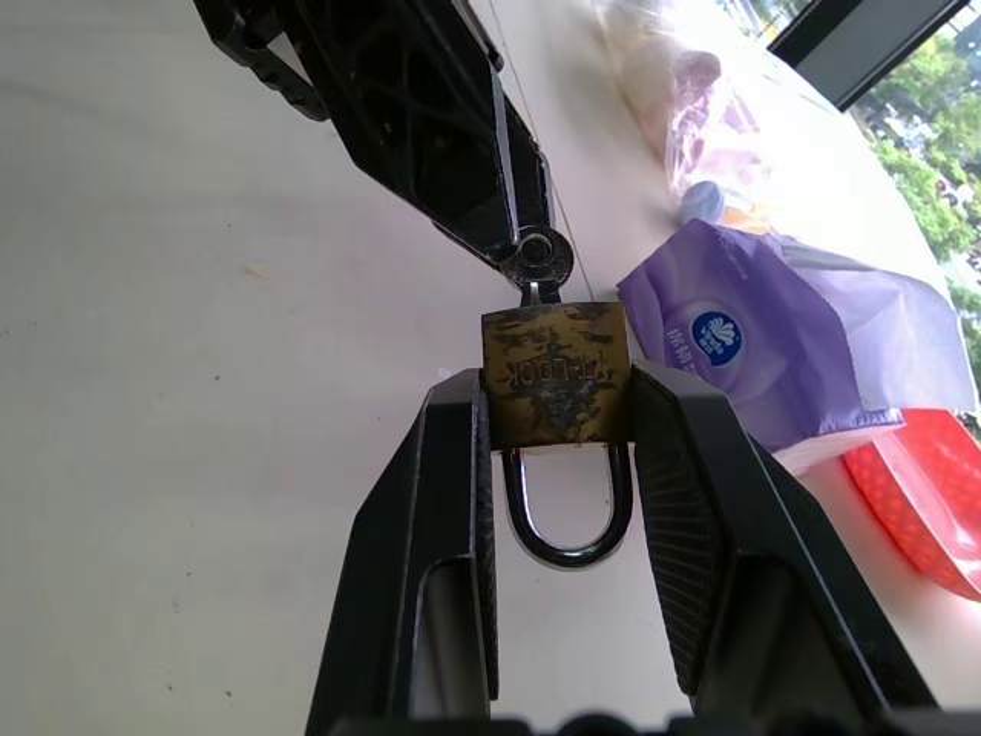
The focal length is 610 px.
Q: which is deeper the purple tissue pack or the small brass-bodied padlock at (557, 361)
A: purple tissue pack
Q: Planning a pinch grasp on the small brass-bodied padlock at (557, 361): how wide is it? In inches, please. Just the number.
A: 0.9
